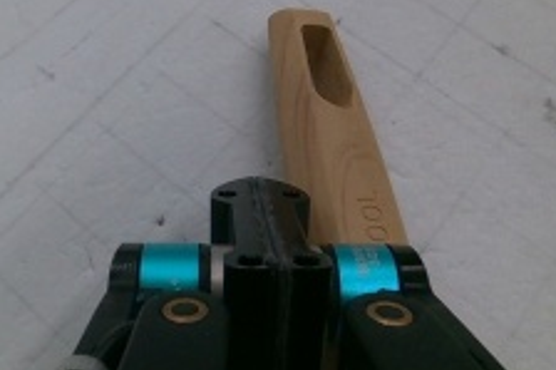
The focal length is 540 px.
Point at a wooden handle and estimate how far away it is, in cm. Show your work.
Location: (333, 157)
Edge pixels: (281, 146), (369, 118)
Size in the image = √((369 - 281)² + (146 - 118)²) = 92 px
Physical size ≈ 1.6 cm
Depth = focal length × physical size / size in the image = 540 × 1.6 / 92 = 9.4 cm
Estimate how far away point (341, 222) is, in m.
0.087
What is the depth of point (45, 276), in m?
0.112
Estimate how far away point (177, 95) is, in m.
0.128
